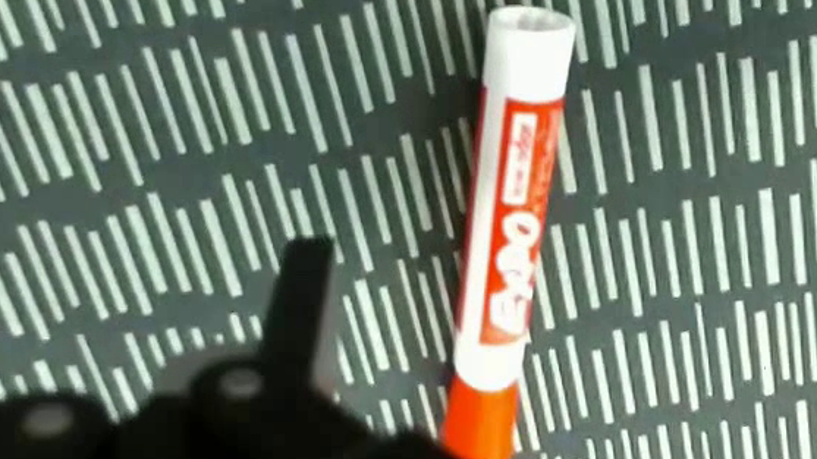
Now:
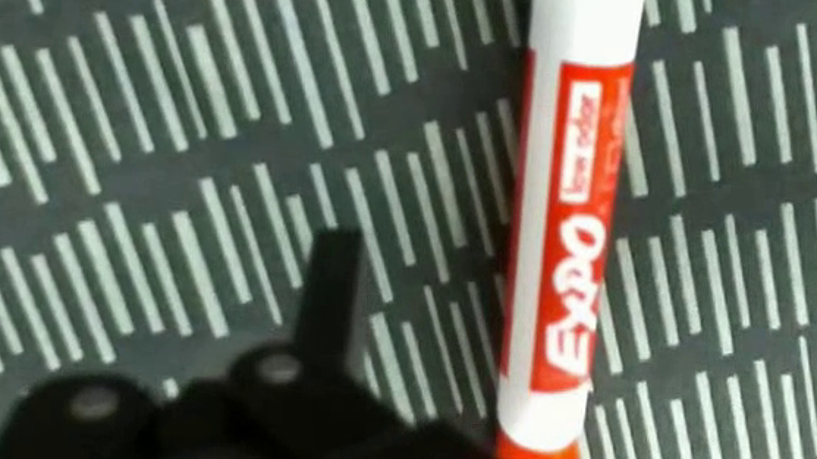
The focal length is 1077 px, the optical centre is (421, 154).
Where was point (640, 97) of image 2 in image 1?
[571, 118]
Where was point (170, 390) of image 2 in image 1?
[195, 336]
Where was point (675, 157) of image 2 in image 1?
[598, 164]
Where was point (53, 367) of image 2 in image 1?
[103, 317]
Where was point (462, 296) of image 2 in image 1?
[428, 268]
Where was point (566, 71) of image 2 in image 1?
[509, 104]
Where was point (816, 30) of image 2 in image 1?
[711, 68]
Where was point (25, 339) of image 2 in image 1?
[81, 295]
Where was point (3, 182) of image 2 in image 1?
[67, 175]
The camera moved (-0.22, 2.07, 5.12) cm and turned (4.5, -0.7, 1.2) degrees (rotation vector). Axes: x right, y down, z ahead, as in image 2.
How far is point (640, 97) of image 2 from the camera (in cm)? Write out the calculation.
In image 1: (571, 118)
Lens distortion: small
Corrected for the turn = (571, 118) rotated by (-4.5, 0.7, -1.2) degrees = (585, 199)
Shift in y = 199 − 97 = 102 px
Pixels from centre = 199 − 154 = 45 px
Depth = (focal length × move down − pixels from centre × move ahead) ÷ shift = (1077 × 2.07 − 45 × 5.12) ÷ 102 = (2229.39 − 230.4) ÷ 102 = 1998.99 ÷ 102 = 19.6 cm
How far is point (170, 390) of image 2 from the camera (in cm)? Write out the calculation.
In image 1: (195, 336)
Lens distortion: small
Corrected for the turn = (195, 336) rotated by (-4.5, 0.7, -1.2) degrees = (210, 428)
Shift in x = 210 − 170 = 40 px
Pixels from centre = 210 − 421 = -211 px
Depth = (focal length × move right − pixels from centre × move ahead) ÷ shift = (1077 × (-0.22) − (-211) × 5.12) ÷ 40 = (-236.94 − (-1080.32)) ÷ 40 = 843.38 ÷ 40 = 21.1 cm
